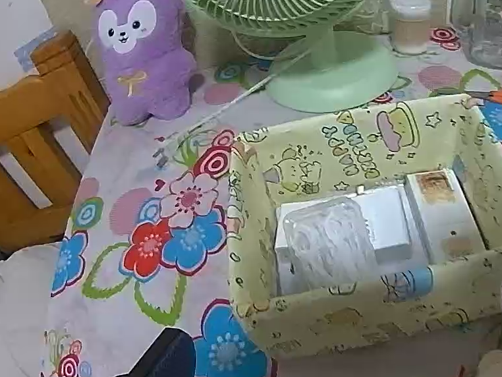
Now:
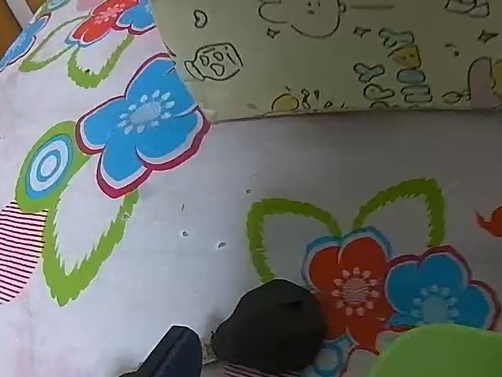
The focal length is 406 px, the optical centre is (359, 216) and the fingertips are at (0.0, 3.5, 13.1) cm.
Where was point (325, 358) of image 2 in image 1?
out of view
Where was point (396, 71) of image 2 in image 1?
[384, 333]
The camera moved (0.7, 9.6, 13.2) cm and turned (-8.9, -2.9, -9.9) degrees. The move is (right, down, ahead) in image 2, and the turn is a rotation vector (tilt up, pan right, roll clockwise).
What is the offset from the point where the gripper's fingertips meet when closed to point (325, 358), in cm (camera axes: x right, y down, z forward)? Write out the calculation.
Same point in image 1: out of view, so can't triangulate
Depth by eye ≈ 12.9 cm
Right of the camera ≈ -1.1 cm
Down from the camera ≈ 4.7 cm
From the fingertips = (right, down, depth) − fingertips = (-1.1, 4.7, 12.9) − (0.0, 3.5, 13.1) = (-1.1, 1.2, -0.2) cm
Between the fingers? maybe
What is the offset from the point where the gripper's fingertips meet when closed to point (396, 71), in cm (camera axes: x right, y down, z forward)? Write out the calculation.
Same point in image 1: (384, 333)
Lens distortion: small
Corrected for the turn = (384, 333) rotated by (8.9, 2.9, 9.9) degrees = (389, 272)
Parallax in y = 272 − 71 = 201 px
Pixels from centre = 272 − 216 = 56 px
Depth = (focal length × move down − pixels from centre × move ahead) / parallax = (406 × 9.6 − 56 × 13.2) / 201 = (3897.6 − 739.2) / 201 = 3158.4 / 201 = 15.7 cm
Right of the camera ≈ 1.5 cm
Down from the camera ≈ -5.9 cm
From the fingertips = (right, down, depth) − fingertips = (1.5, -5.9, 15.7) − (0.0, 3.5, 13.1) = (1.5, -9.4, 2.6) cm
Between the fingers? no
